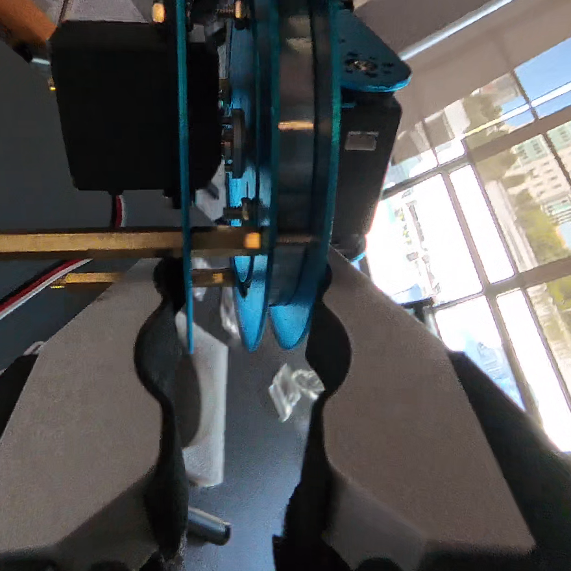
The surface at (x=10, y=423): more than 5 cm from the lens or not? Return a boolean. True
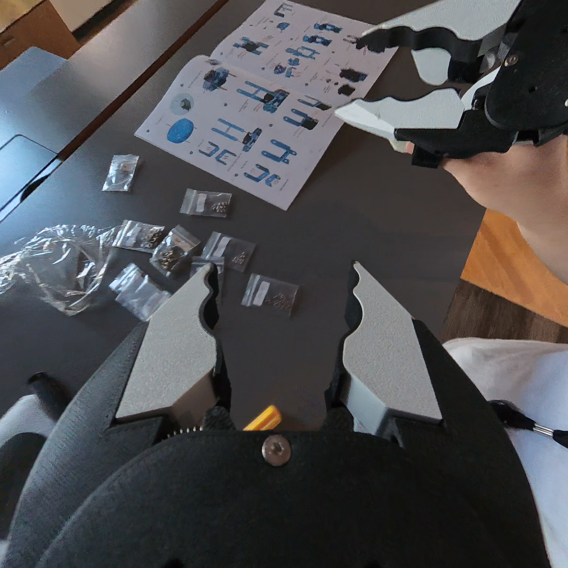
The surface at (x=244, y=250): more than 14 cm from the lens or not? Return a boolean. True
